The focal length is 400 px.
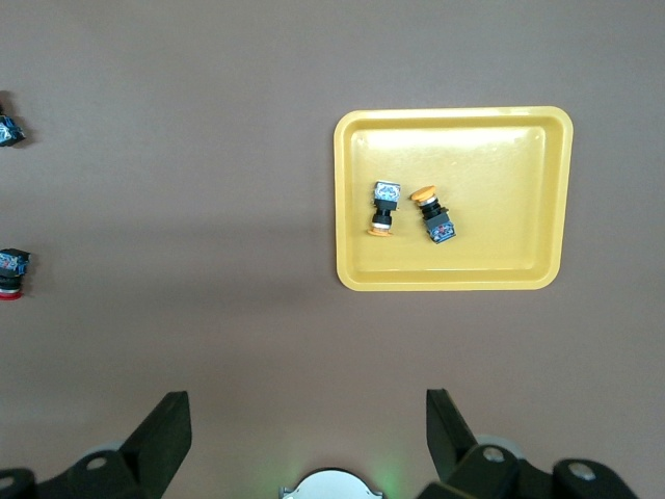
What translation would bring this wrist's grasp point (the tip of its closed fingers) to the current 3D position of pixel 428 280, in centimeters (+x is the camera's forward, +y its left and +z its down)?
(45.4, -15.5, -1.5)

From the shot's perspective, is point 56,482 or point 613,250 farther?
point 613,250

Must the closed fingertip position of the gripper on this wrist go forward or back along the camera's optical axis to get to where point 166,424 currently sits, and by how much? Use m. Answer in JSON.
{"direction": "back", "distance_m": 0.035}

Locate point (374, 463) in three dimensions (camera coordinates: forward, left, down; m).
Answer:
(0.713, -0.071, 0.378)

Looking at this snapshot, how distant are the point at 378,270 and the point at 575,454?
0.480 m

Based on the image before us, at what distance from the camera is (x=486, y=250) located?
625mm

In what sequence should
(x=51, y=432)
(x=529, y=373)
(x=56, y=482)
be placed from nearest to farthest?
(x=56, y=482)
(x=529, y=373)
(x=51, y=432)

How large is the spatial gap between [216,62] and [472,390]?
2.149 feet

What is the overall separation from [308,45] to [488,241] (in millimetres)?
396

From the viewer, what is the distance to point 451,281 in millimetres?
617

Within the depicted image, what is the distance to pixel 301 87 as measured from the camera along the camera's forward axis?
22.91 inches

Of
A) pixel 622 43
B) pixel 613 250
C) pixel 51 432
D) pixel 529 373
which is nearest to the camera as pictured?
pixel 622 43

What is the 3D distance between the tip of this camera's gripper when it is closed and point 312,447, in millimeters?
620

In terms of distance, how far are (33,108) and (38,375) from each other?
0.452 metres

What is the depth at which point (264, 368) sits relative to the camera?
682 mm

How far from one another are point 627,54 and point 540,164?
18.1cm

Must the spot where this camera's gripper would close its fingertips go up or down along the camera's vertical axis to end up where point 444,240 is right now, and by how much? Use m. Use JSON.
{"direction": "up", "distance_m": 0.075}

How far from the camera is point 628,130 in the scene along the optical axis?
1.890 feet

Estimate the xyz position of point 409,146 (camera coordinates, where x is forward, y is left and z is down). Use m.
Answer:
(0.596, -0.111, -0.156)

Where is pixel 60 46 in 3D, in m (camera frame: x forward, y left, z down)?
(0.583, 0.401, -0.300)

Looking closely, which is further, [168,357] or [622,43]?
[168,357]

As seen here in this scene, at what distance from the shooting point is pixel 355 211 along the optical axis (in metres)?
0.620

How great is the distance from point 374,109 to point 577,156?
30.6 centimetres

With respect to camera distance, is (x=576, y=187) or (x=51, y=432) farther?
(x=51, y=432)

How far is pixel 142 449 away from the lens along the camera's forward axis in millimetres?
114

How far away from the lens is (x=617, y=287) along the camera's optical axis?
24.69 inches

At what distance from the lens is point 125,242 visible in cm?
64.3
